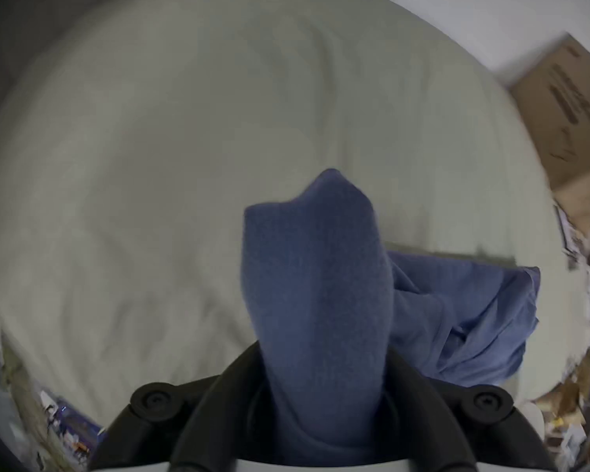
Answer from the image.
Of pixel 311,39 and pixel 167,57, is the latter farther from the camera? (yes/no)
no

What depth would a depth sensor at the camera report for pixel 337,162, in centimetres?
Estimated at 20.2 centimeters.

How far does pixel 384,206 sit from pixel 311,39, in centimetres?
I get 27.3 centimeters.

If I'm looking through this camera, how far away is pixel 158,87, in centimetres?
The depth is 18.3 centimeters.

